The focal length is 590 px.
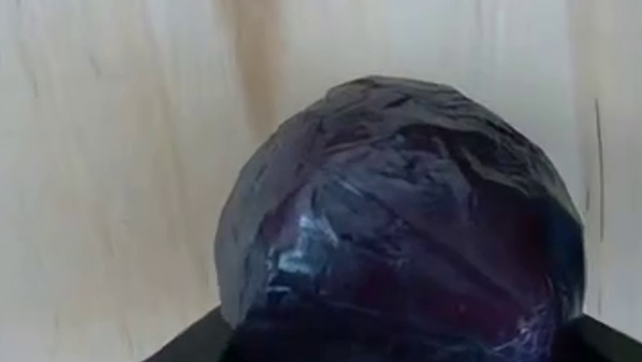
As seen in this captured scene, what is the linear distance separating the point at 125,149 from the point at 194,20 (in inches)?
1.10

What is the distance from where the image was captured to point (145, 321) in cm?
12.2

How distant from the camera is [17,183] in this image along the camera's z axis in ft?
0.37

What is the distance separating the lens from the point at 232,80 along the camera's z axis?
11.8 centimetres

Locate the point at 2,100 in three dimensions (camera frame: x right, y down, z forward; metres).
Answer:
(-0.058, -0.015, 0.112)

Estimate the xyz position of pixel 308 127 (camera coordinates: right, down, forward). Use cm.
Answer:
(-0.2, -0.8, 8.7)

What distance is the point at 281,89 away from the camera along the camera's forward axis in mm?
120

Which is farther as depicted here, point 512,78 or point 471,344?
point 512,78

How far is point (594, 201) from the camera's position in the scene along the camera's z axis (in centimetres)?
13.7

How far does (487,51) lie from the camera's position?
0.13 metres

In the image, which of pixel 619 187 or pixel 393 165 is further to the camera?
pixel 619 187

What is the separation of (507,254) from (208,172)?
6.6cm

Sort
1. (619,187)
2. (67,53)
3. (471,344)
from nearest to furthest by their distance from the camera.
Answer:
1. (471,344)
2. (67,53)
3. (619,187)

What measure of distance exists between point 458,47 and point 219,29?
0.05m

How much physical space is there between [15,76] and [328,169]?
0.07 meters

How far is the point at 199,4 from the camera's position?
0.378 feet

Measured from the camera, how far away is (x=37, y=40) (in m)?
0.11

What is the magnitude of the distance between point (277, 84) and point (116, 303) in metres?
0.06

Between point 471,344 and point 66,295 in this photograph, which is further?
point 66,295

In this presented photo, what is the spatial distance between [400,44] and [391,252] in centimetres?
6.2

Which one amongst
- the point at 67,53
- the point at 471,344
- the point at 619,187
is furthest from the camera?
the point at 619,187

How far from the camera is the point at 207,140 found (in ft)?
0.39

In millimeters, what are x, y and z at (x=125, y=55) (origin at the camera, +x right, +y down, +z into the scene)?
(-36, -23, 114)
